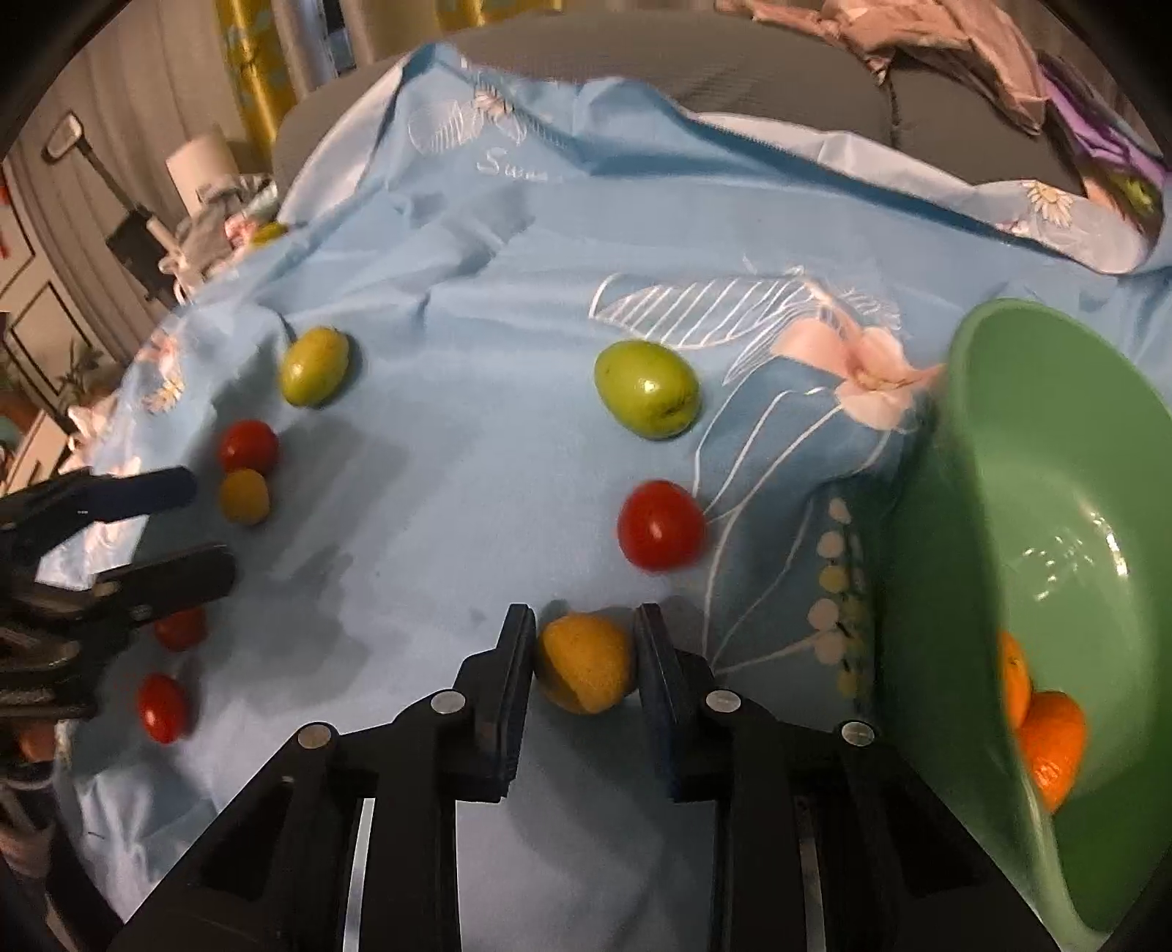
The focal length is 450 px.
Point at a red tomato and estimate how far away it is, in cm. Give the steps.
Position in the image: (661, 524)
Opposite edges: (662, 480), (662, 573)
Size in pixels = 573 - 480 = 93 px
Physical size ≈ 2.7 cm
Distance from the camera = focal length · physical size / size in pixels = 450 · 2.7 / 93 = 13.1 cm
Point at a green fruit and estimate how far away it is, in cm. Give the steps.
Position in the image: (645, 389)
Opposite edges: (615, 342), (682, 433)
Size in pixels = √((682 - 615)² + (433 - 342)²) = 113 px
Physical size ≈ 4.2 cm
Distance from the camera = focal length · physical size / size in pixels = 450 · 4.2 / 113 = 16.7 cm
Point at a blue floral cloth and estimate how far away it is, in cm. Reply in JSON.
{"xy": [455, 308], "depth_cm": 19.4}
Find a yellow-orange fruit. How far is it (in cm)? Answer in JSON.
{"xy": [586, 673], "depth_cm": 10.5}
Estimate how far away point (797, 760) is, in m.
0.063
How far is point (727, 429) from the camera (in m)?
0.151
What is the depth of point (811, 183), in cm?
30.6
